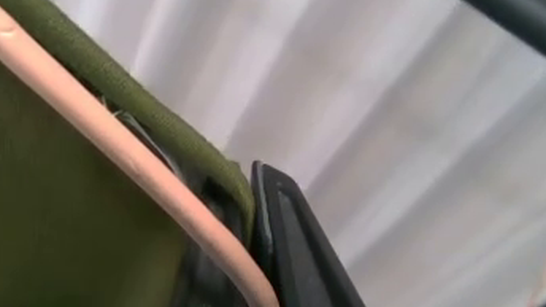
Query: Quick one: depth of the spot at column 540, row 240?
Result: 101.8 centimeters
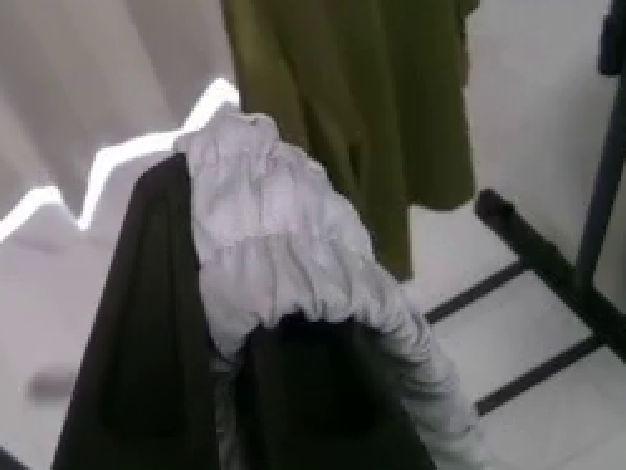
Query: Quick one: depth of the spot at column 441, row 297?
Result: 123.7 centimeters
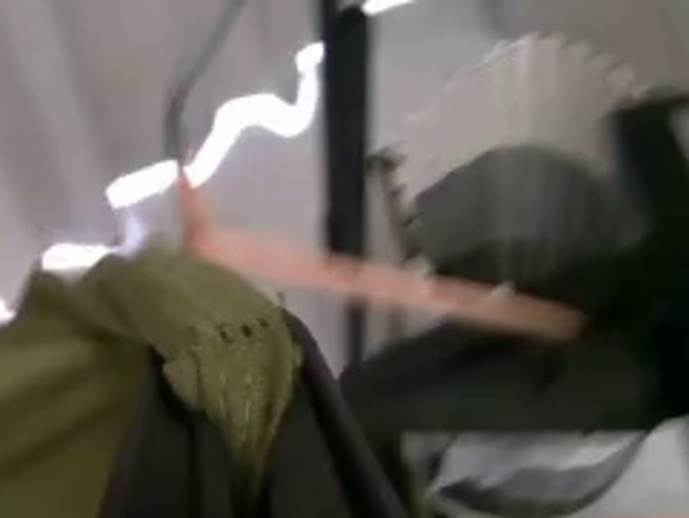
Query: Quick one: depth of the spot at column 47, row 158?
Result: 142.0 centimeters
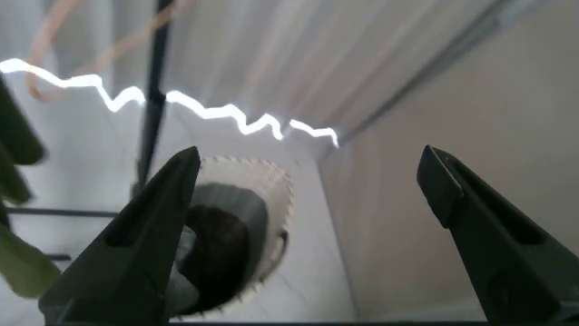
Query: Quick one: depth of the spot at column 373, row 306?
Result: 119.4 centimeters
